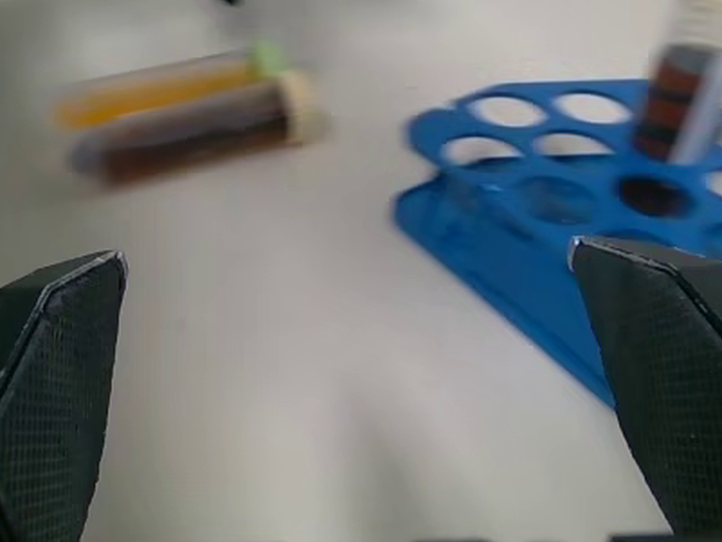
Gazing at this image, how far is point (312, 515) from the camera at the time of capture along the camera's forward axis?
20.2cm

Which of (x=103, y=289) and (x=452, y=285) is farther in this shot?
(x=452, y=285)

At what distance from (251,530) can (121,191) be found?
0.164 metres

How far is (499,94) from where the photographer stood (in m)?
0.303

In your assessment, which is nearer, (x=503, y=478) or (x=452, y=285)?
(x=503, y=478)

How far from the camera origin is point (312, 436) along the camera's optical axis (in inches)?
8.74

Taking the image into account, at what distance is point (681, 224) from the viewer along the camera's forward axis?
247 millimetres

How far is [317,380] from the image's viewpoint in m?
0.238

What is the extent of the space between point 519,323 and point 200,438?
0.120 m

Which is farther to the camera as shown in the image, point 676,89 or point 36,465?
point 676,89

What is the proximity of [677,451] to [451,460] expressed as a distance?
145mm

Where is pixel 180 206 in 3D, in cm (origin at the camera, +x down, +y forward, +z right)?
(-2.8, 29.7, -7.6)

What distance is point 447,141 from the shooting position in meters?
0.272

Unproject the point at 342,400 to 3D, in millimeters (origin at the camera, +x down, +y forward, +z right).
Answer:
(42, 233, -6)

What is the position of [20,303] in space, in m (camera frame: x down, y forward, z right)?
(0.003, 0.073, -0.036)

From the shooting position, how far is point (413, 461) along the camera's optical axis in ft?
0.719

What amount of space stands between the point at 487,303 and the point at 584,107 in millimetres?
116

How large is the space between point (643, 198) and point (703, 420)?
202 millimetres

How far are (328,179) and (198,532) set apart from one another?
0.170 metres

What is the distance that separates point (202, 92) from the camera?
1.099ft

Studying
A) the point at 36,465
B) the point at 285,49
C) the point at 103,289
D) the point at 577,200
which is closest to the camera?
the point at 36,465

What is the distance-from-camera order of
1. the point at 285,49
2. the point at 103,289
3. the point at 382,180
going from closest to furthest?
1. the point at 103,289
2. the point at 382,180
3. the point at 285,49

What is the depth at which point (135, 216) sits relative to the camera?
289 mm
